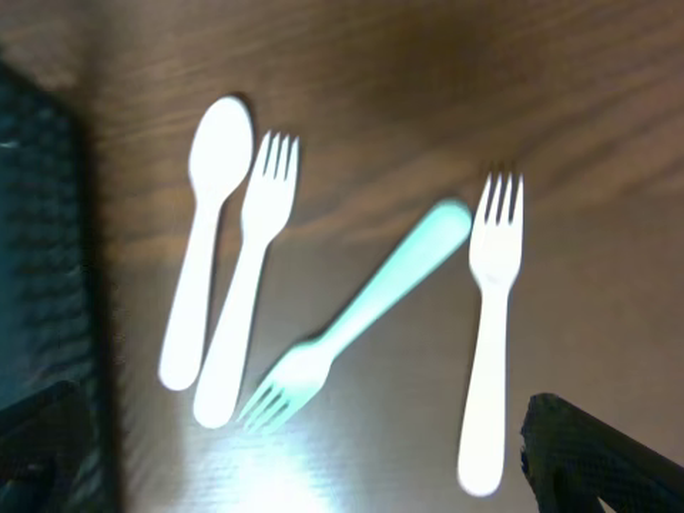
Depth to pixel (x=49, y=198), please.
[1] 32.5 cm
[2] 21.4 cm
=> [2]
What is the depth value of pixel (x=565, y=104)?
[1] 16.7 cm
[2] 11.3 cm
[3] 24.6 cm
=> [3]
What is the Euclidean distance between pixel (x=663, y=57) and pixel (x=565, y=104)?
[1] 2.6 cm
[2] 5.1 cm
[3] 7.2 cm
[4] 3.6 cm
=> [2]
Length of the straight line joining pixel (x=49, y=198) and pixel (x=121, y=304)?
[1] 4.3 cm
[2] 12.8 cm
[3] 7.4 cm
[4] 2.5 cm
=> [3]
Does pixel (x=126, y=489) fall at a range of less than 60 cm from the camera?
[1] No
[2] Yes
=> [2]
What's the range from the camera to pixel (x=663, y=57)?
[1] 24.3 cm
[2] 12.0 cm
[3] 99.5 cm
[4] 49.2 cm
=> [1]
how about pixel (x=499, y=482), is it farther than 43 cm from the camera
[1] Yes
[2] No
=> [2]
